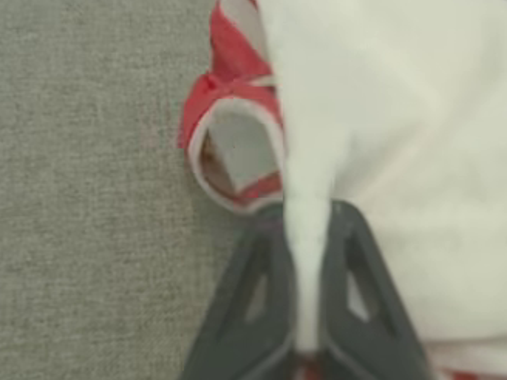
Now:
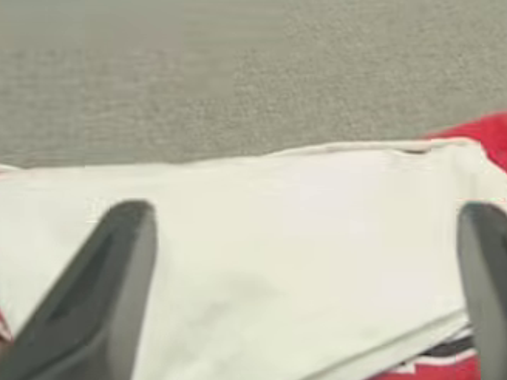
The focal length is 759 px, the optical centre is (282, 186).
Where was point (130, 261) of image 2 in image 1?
moved
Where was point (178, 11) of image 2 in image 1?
out of view
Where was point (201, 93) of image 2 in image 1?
hidden
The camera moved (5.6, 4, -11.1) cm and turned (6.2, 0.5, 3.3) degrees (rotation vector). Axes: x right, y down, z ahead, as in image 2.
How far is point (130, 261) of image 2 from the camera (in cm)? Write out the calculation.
In image 1: it moved, so can't triangulate
Depth: about 9.3 cm
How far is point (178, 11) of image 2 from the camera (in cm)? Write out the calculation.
In image 1: out of view, so can't triangulate
Depth: about 40.1 cm
